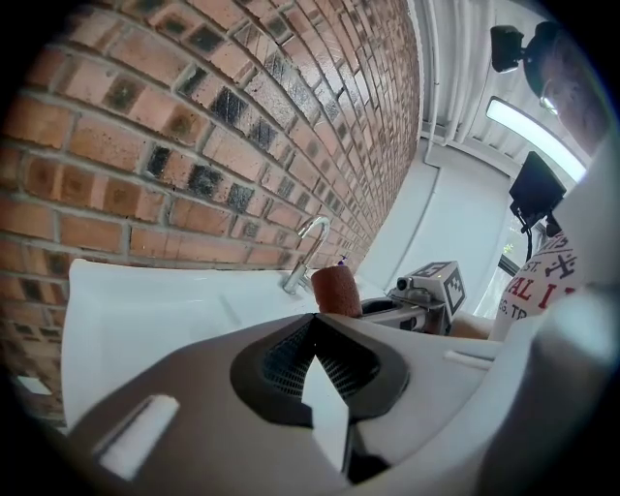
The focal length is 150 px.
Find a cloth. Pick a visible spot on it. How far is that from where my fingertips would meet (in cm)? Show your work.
Where the fingertips would meet: pixel (320, 313), depth ≈ 11.0 cm
Cloth: pixel (336, 290), depth ≈ 16.3 cm
Forward = object depth - fingertip depth = 16.3 - 11.0 = 5.3 cm
Right of the fingertips ≈ 2.2 cm
Down from the fingertips ≈ -0.3 cm
Distance = sqrt(forward^2 + right^2 + down^2) = sqrt(5.3^2 + 2.2^2 + (-0.3)^2) = 5.7 cm
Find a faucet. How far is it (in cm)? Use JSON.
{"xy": [298, 275], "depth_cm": 45.1}
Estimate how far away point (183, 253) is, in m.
0.218
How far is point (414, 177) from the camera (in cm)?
143.9
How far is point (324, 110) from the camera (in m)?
0.281
